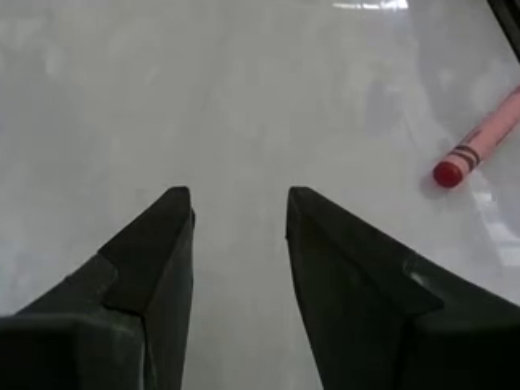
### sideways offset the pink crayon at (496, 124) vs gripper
right 9.8 cm

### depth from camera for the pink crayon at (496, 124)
around 18.4 cm

